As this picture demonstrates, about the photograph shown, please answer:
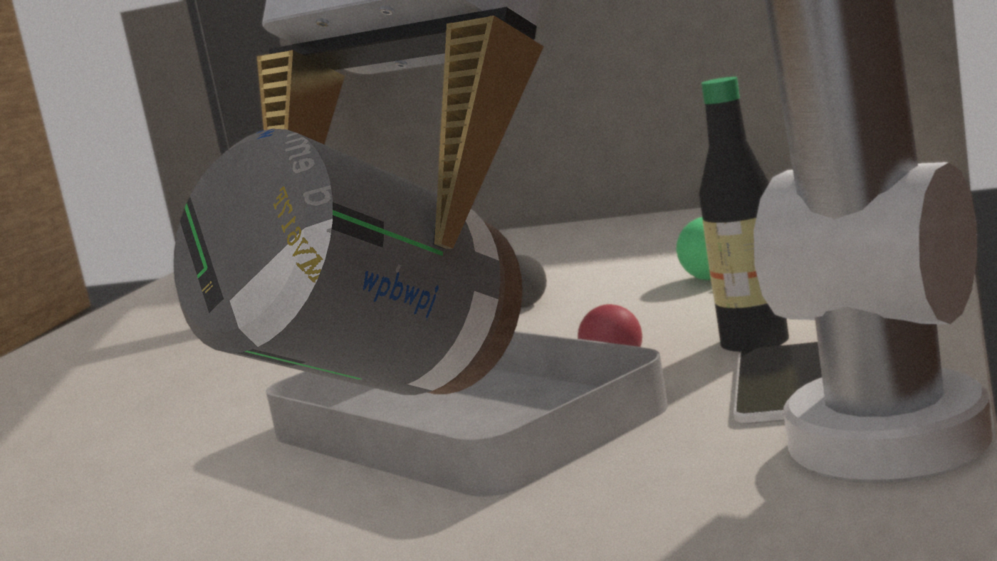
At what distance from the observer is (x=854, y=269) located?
31.11 inches

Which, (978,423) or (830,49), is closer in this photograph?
(830,49)

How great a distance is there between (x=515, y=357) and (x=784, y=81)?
436 mm

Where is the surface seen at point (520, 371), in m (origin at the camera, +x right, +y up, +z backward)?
(0.020, -0.081, -1.152)

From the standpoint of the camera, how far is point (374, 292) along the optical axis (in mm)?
435

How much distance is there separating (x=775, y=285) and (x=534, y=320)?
52.2 cm

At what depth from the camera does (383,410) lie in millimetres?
1121

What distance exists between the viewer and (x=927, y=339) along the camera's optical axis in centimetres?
81.8

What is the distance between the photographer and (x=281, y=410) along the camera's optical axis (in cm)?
107.8

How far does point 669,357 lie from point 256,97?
60.6cm

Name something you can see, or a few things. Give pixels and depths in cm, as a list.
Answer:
- phone [773,379]: 100.6 cm
- bottle [734,224]: 108.3 cm

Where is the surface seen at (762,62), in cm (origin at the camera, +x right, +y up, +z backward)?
(34.1, 28.2, -166.7)

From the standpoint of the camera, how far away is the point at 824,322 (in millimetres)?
833

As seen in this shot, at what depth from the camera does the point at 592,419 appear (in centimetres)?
94.9

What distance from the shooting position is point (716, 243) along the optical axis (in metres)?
1.098

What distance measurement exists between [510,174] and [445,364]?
134.7 cm

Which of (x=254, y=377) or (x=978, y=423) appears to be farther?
(x=254, y=377)

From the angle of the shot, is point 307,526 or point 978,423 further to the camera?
point 307,526
